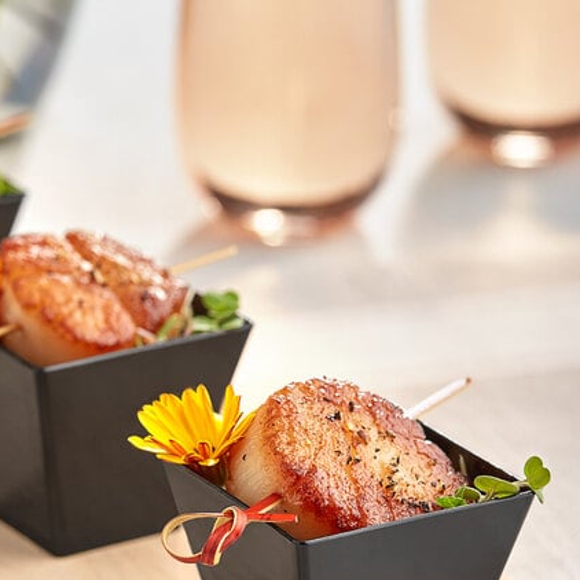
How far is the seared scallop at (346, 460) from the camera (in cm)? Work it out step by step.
Edge pixels: (226, 479), (465, 479)
Real size ~ 4.7 cm
Apparent size = 465 - 226 = 239 px
Focal length ~ 3460 px
Distance from the camera = focal length * real size / apparent size = 3460 * 4.7 / 239 = 68.0 cm
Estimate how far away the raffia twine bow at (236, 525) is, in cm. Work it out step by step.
Edge pixels: (163, 547), (297, 518)
Real size ~ 2.7 cm
Apparent size = sqrt((297 - 163)**2 + (547 - 518)**2) = 137 px
Distance from the camera = focal length * real size / apparent size = 3460 * 2.7 / 137 = 68.2 cm
